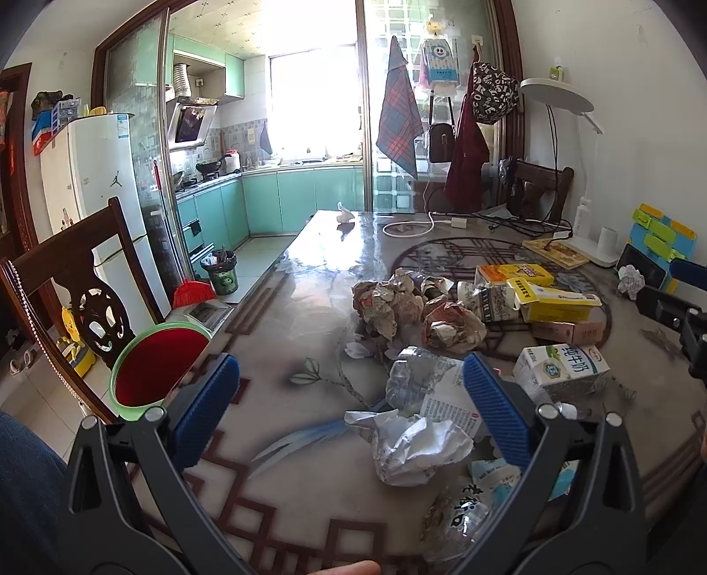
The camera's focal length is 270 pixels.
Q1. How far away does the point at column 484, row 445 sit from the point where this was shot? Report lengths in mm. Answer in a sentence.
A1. The distance between the lens and the point at column 484, row 445 is 185 millimeters.

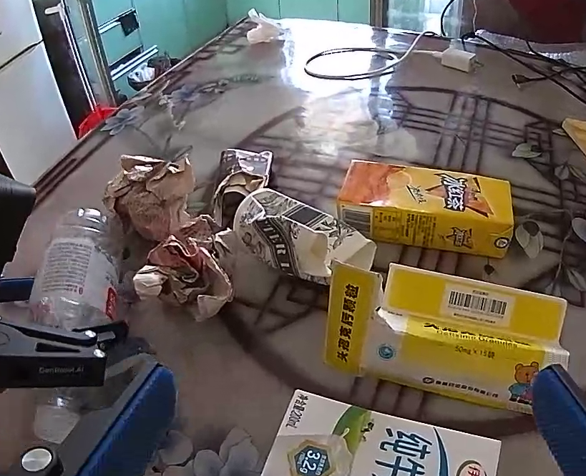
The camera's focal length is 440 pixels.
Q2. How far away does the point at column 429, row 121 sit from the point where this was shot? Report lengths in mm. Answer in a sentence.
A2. The distance between the lens and the point at column 429, row 121 is 460 millimeters.

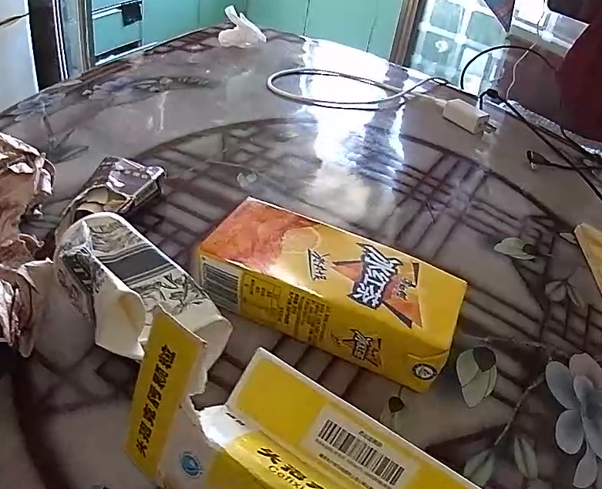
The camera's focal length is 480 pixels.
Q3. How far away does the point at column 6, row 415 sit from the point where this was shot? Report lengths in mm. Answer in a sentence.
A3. The distance between the lens and the point at column 6, row 415 is 190 millimeters.

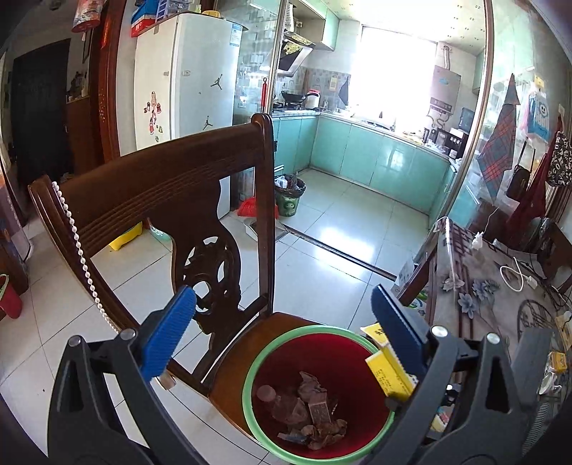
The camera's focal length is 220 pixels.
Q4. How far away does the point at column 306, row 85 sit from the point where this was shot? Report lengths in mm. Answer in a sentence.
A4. The distance between the lens and the point at column 306, row 85 is 2808 millimeters.

